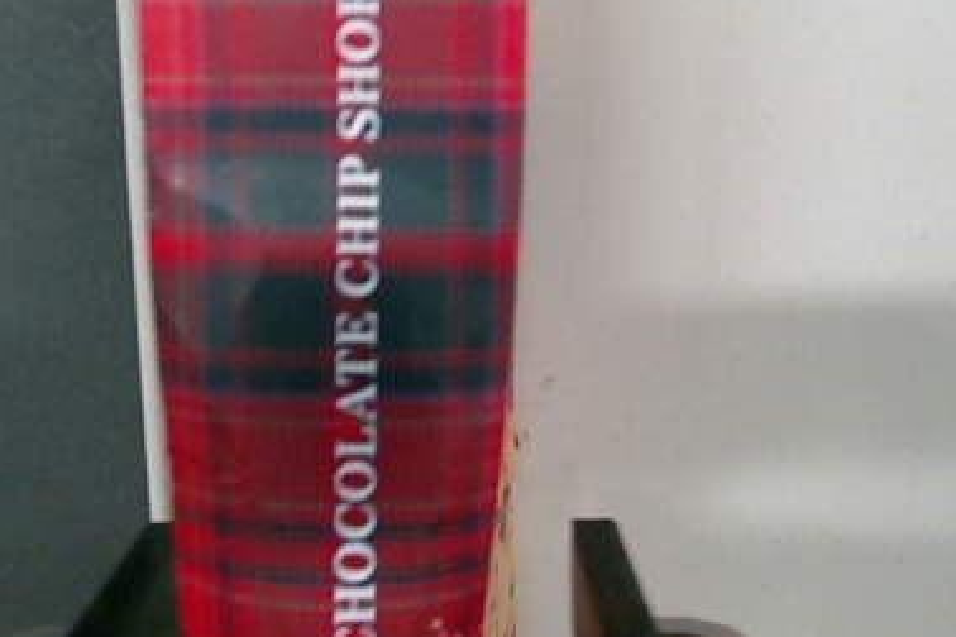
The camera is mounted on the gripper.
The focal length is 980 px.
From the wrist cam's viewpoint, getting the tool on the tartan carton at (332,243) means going up.
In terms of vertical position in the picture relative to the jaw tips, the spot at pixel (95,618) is further down.
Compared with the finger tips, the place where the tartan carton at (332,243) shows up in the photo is higher.
